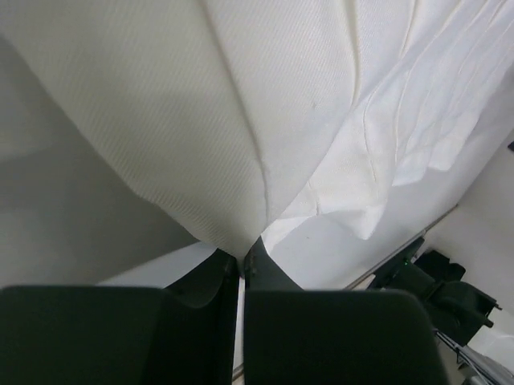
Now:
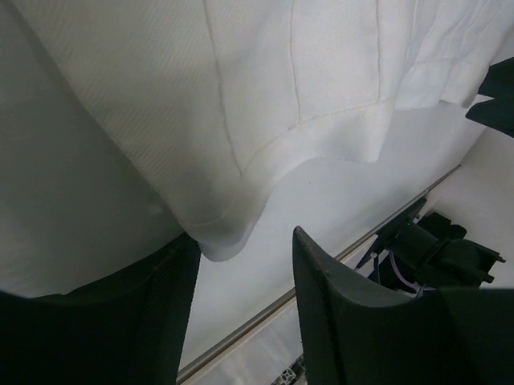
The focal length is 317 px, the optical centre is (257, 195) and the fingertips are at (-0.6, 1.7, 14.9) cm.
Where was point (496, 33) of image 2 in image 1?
[474, 111]
